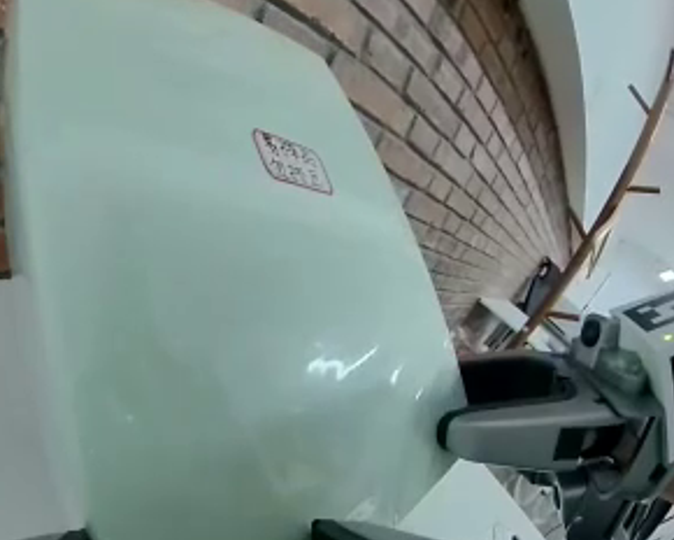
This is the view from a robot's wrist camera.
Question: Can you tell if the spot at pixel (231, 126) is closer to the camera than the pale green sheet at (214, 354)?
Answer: no

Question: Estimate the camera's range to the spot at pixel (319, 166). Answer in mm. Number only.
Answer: 150

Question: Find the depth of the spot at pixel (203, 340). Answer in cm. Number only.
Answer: 8.4

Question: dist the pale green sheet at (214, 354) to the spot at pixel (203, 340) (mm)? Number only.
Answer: 5

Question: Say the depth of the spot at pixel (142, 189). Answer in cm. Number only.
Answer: 8.8

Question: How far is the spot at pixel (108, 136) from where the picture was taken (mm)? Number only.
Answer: 87

